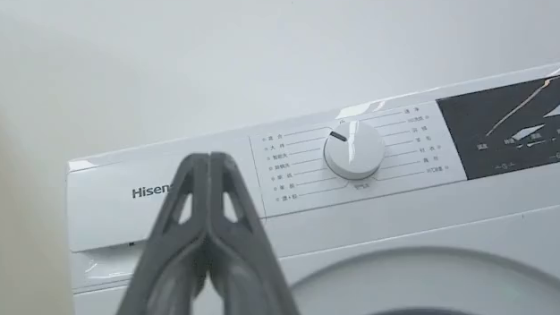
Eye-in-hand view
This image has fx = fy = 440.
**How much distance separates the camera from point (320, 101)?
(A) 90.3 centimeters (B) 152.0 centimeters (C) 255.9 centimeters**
A

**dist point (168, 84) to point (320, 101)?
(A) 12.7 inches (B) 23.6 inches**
A

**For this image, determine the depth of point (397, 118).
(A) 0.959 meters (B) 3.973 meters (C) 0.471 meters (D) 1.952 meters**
C

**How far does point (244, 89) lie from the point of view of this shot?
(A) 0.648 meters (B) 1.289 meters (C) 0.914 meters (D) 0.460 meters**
C

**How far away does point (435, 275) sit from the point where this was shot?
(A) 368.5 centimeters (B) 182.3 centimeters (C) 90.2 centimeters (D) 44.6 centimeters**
D

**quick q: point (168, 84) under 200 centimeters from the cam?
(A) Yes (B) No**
A

